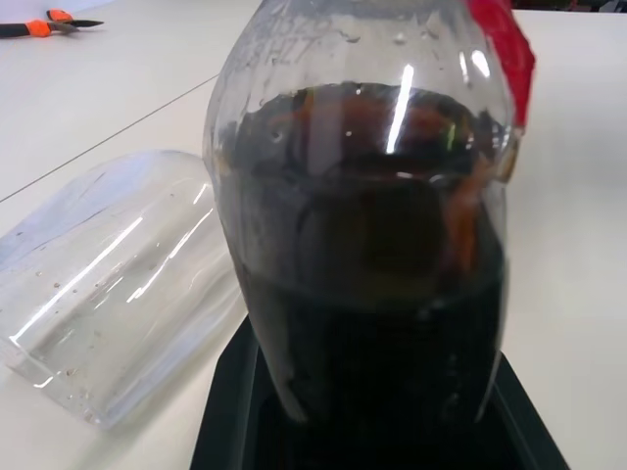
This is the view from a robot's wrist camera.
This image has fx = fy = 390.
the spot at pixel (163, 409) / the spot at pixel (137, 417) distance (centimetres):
0.8
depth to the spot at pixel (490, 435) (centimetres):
6.1
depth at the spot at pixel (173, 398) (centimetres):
13.1
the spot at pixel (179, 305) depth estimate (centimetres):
15.1
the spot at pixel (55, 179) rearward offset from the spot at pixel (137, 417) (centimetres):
10.8
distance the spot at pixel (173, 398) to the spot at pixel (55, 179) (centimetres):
17.7
